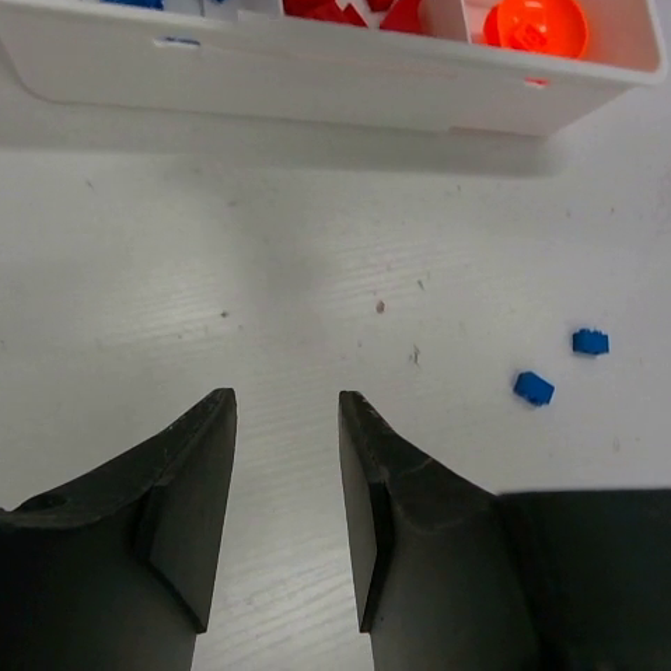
Operator: What is the fingertip distance to the small blue brick @ (531, 387)? Say it as you would aloud.
Robot: one hundred fifty-two millimetres
